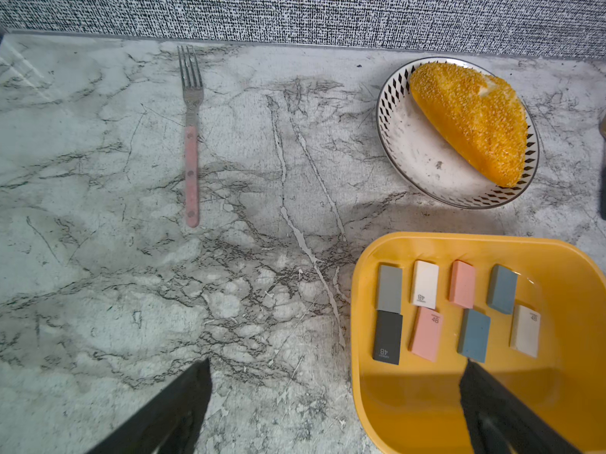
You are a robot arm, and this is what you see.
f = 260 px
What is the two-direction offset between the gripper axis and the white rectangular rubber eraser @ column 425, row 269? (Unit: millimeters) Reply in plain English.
The in-plane displacement from the gripper axis to the white rectangular rubber eraser @ column 425, row 269 amounts to 101 mm to the right and 70 mm down.
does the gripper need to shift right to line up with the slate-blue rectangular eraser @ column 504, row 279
yep
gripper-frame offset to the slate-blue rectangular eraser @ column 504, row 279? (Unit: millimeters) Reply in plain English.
The TCP reaches the slate-blue rectangular eraser @ column 504, row 279 after a tool-frame translation of 189 mm to the right, 83 mm down and 163 mm forward.
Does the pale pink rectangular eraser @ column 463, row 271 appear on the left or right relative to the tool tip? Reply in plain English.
With the gripper as reference, the pale pink rectangular eraser @ column 463, row 271 sits to the right.
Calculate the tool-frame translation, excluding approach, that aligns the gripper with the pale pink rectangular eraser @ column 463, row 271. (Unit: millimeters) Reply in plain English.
In the tool frame, pointing the fingers straight at the pale pink rectangular eraser @ column 463, row 271 calls for a shift of 143 mm to the right and 73 mm down.
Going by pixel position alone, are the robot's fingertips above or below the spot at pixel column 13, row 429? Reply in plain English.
In the picture, the robot's fingertips are above the spot at pixel column 13, row 429.
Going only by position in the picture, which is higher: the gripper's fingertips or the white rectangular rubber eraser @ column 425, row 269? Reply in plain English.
The white rectangular rubber eraser @ column 425, row 269 is higher in the picture.
